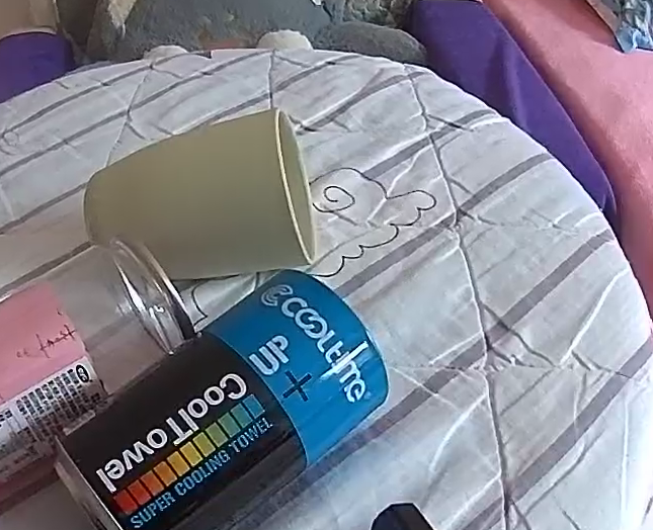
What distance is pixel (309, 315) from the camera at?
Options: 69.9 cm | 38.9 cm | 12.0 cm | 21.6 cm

21.6 cm

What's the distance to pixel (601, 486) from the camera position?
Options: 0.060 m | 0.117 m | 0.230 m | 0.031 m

0.230 m

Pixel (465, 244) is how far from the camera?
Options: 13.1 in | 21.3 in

13.1 in

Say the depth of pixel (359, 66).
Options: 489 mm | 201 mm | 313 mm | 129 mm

489 mm

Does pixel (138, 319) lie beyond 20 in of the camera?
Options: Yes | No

No

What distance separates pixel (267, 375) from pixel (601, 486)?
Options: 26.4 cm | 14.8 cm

14.8 cm

